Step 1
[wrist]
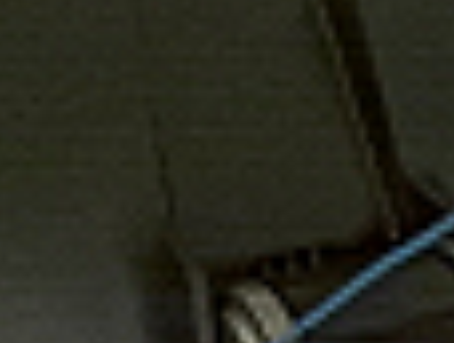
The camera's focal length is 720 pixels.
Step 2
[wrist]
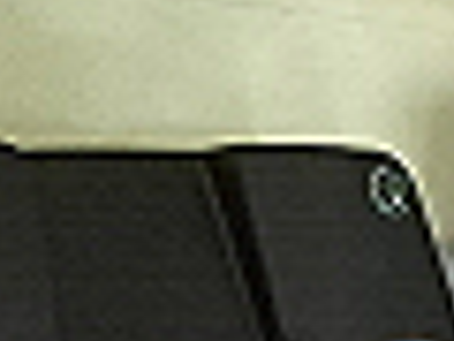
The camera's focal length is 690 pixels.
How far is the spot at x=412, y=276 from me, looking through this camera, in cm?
Approximately 69.6 cm
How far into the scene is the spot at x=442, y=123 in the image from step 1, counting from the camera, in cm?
Approximately 58.2 cm
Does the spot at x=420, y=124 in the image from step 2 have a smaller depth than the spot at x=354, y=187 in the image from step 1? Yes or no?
No
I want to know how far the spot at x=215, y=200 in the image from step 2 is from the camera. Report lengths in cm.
Approximately 65.8 cm
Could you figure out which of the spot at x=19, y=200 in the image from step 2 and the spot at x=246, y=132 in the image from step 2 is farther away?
The spot at x=246, y=132 in the image from step 2
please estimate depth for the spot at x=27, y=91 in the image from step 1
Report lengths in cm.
Approximately 47.0 cm
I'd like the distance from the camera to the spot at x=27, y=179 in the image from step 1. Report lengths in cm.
Approximately 46.1 cm
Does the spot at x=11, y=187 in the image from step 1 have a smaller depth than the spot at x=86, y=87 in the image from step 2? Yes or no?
Yes
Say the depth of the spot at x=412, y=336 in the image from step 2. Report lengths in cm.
Approximately 66.1 cm
